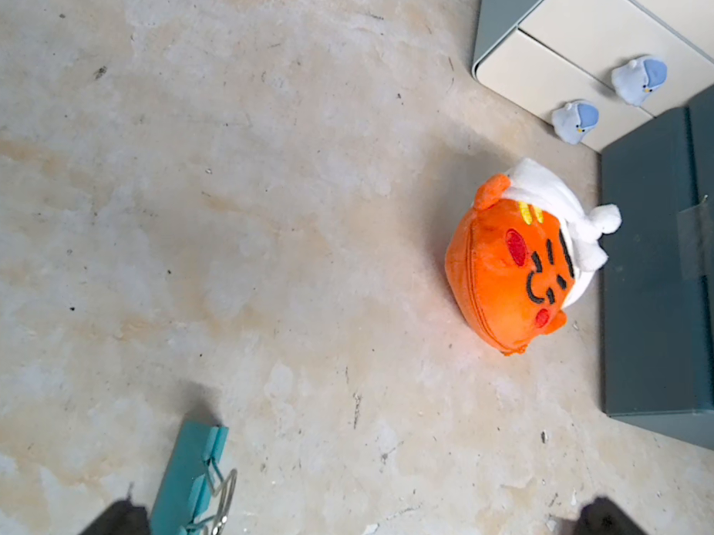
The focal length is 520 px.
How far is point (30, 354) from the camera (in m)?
0.222
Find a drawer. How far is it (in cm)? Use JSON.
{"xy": [588, 24], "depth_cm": 33.5}
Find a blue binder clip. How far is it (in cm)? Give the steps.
Position in the image: (197, 483)
Edge pixels: (162, 484), (229, 508)
Size in the image = √((229 - 162)² + (508 - 484)²) = 71 px
Actual size ≈ 3.1 cm
Distance from the camera = focal length · actual size / size in the image = 520 · 3.1 / 71 = 22.7 cm
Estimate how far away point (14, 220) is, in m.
0.234
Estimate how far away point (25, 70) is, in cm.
25.6
